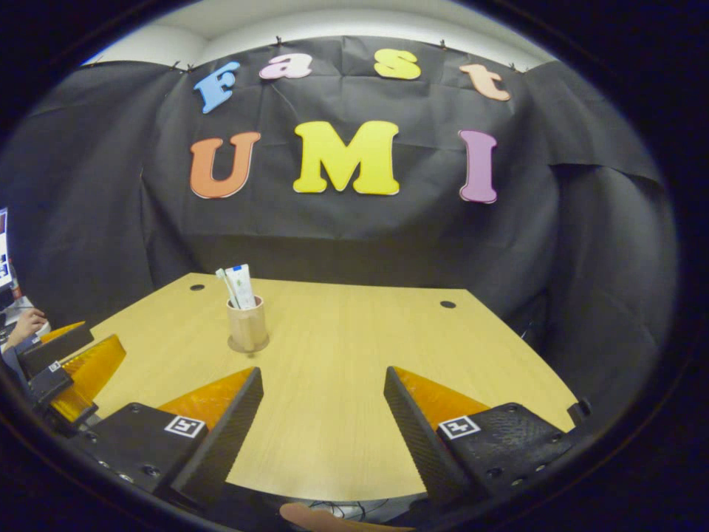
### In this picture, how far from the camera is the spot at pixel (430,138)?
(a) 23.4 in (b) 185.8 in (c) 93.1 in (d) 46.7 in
a

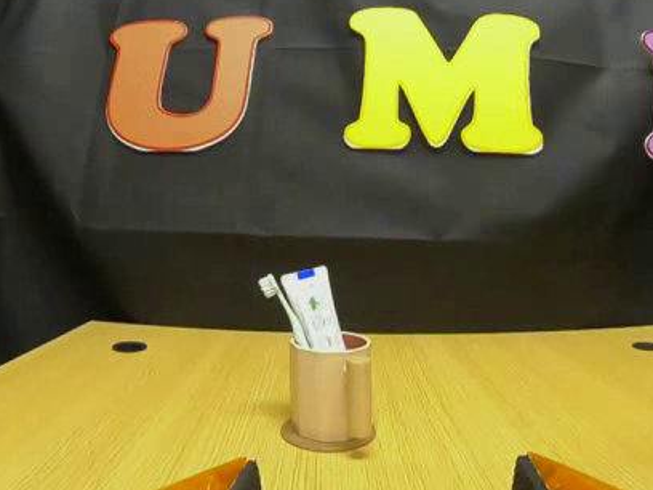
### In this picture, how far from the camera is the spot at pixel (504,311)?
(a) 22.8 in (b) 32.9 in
b

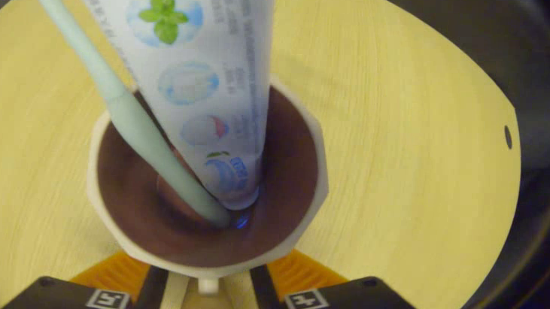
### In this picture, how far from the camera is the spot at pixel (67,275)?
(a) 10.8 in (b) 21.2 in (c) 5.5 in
c

